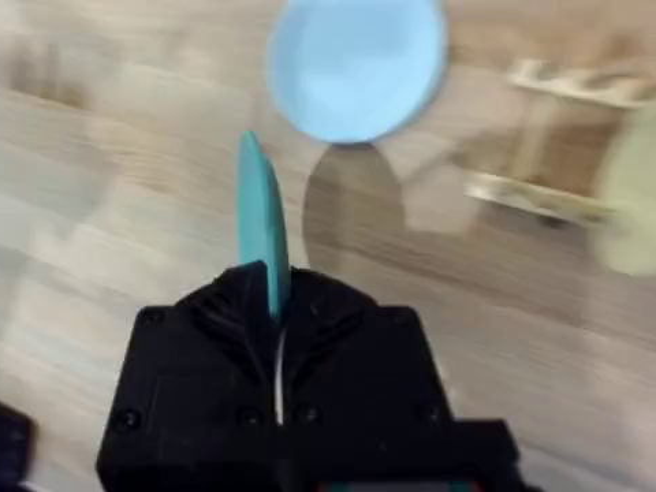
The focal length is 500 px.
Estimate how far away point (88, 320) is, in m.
0.434
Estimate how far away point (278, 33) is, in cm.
34.3
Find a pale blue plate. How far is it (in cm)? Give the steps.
Pixel: (356, 55)
Edge pixels: (267, 71), (442, 71)
Size in pixels = 442 - 267 = 175 px
Real size ≈ 11.6 cm
Depth = focal length * real size / size in pixels = 500 * 11.6 / 175 = 33.1 cm
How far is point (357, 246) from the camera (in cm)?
35.1
